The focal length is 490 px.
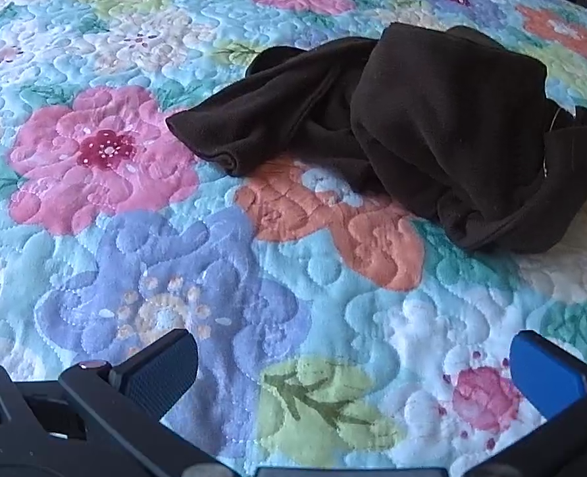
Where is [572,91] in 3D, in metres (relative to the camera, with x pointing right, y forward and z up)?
(0.333, 0.503, 0.178)

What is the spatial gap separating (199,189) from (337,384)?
156 mm

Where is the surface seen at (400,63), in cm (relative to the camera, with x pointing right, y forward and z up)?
(6.2, 27.3, 10.4)

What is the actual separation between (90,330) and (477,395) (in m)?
0.213

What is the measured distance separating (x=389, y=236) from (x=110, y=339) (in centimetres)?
18.4

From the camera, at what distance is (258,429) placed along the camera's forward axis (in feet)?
0.749

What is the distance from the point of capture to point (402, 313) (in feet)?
0.918

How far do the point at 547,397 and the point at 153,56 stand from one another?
0.436 meters

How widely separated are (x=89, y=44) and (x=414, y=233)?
36.9 cm

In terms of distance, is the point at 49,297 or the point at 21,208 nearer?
the point at 49,297

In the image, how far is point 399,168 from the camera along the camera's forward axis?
31.1 cm

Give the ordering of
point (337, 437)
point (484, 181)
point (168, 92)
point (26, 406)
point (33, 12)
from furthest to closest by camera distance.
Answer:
1. point (33, 12)
2. point (168, 92)
3. point (484, 181)
4. point (337, 437)
5. point (26, 406)

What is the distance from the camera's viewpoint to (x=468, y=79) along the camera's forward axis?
0.263 metres

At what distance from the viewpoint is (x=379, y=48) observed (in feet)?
0.925

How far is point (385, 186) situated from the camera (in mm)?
324

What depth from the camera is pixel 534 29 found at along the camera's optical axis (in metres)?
0.631

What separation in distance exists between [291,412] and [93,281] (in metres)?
0.132

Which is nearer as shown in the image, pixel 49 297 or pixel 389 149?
pixel 49 297

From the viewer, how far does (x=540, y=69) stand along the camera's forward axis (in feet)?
0.897

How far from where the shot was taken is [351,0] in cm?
56.7

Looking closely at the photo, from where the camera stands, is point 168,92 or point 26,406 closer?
point 26,406

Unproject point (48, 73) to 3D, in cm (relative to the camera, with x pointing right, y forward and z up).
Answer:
(-23.3, 40.1, 15.0)

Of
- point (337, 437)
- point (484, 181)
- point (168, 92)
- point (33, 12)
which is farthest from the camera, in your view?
point (33, 12)
